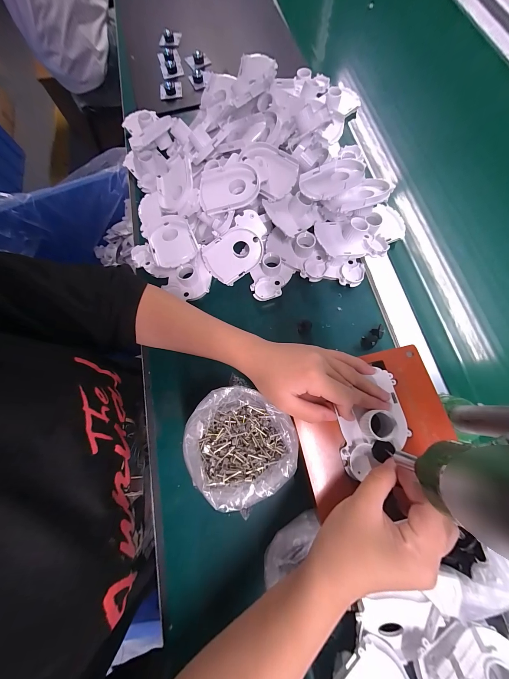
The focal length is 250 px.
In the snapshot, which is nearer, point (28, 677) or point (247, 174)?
point (28, 677)

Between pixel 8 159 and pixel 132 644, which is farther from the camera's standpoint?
pixel 8 159

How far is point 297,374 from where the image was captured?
0.786ft

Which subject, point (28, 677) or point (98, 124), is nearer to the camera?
point (28, 677)

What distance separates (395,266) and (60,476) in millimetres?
486

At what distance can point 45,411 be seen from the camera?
0.632ft

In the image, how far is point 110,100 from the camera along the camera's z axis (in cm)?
82.0

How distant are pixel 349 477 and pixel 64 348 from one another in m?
0.295

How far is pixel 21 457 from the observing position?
0.582 feet

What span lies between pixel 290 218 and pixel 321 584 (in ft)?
1.287

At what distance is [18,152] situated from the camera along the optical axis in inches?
47.44

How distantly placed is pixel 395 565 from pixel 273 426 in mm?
132

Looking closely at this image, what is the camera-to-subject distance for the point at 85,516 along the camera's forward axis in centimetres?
19.3

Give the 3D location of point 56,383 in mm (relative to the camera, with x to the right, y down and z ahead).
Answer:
(-157, 33, 201)

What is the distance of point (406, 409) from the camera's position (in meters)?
0.267

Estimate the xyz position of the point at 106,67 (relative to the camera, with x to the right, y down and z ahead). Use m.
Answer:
(-0.469, -0.872, 0.743)

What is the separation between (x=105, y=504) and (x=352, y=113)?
680mm

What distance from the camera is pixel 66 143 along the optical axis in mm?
1195

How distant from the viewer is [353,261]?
37.2 cm

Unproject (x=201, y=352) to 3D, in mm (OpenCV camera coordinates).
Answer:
(-62, 12, 303)

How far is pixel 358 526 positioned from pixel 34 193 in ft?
2.919

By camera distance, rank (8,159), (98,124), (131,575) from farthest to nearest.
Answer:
(8,159), (98,124), (131,575)

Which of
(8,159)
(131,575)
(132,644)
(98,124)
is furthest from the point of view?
(8,159)
